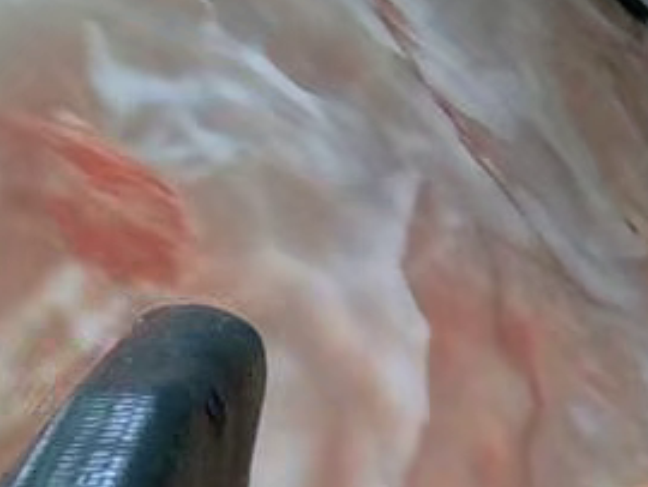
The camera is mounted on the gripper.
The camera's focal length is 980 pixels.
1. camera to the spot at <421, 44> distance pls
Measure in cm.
About 34.7 centimeters.
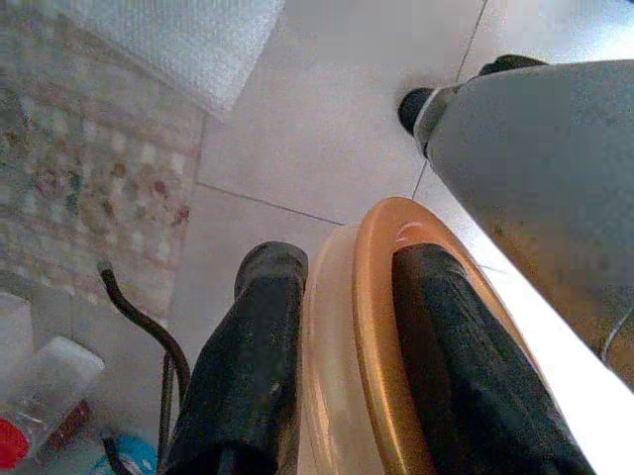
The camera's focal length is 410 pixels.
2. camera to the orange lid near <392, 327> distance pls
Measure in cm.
About 7.3 centimeters.
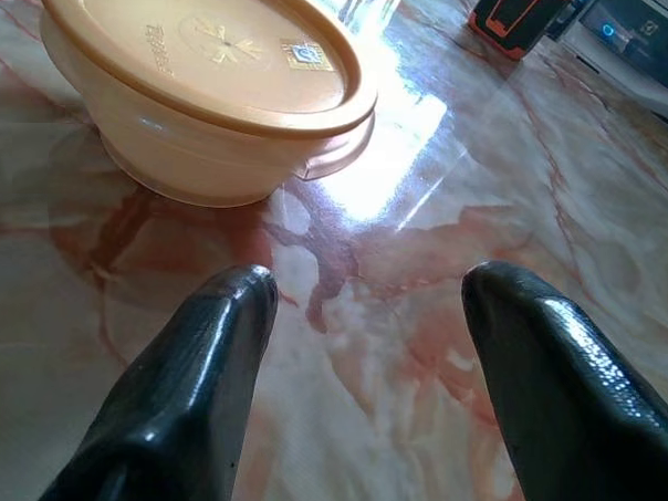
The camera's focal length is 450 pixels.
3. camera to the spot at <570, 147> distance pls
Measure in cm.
About 40.3 centimeters.
